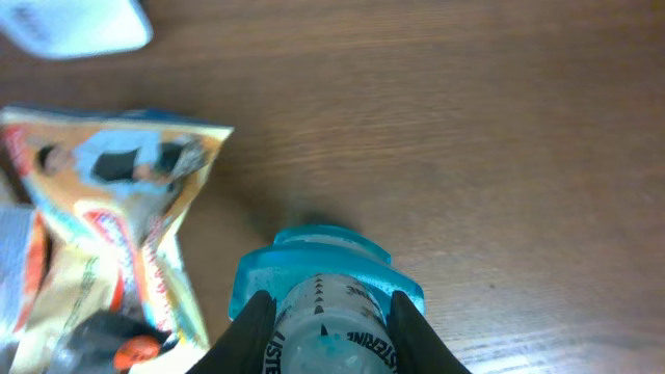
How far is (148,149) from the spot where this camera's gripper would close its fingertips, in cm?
14.8

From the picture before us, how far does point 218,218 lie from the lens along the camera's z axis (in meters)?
0.255

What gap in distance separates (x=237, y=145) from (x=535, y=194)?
247 mm

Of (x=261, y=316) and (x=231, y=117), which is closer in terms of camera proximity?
(x=261, y=316)

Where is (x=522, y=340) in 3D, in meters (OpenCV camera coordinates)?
(0.148, 0.118, 0.257)

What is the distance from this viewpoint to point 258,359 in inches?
2.87

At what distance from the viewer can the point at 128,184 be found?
0.583 ft

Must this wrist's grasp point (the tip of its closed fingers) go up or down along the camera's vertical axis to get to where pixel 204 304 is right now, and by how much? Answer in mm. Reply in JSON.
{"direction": "down", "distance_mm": 51}

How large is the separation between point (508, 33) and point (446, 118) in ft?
0.344

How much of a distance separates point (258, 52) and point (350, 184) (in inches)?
5.29

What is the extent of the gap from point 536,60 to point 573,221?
14.5 cm

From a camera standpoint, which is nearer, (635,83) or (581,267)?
(581,267)

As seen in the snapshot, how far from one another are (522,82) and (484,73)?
0.035 meters

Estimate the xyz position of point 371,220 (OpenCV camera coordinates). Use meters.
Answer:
(0.033, 0.027, 0.263)

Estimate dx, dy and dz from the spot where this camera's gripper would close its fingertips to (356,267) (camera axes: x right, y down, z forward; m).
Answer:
(0.010, -0.007, 0.023)

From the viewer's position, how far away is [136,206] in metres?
0.177

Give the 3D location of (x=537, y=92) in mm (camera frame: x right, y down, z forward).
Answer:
(183, -82, 294)

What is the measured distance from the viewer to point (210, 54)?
27.6 cm

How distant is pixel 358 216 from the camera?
263 millimetres

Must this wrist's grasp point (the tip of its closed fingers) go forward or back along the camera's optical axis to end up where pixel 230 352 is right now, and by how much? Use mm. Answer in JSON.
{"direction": "back", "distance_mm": 34}

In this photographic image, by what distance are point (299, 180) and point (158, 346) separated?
0.466 feet

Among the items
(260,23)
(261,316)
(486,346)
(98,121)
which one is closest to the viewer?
(261,316)

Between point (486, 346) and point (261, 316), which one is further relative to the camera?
point (486, 346)

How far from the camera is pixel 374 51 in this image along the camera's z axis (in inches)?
11.35

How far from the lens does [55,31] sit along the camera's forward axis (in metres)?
0.238

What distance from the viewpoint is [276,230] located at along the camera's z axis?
0.257 m

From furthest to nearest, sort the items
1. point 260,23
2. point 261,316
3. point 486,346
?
point 260,23 → point 486,346 → point 261,316
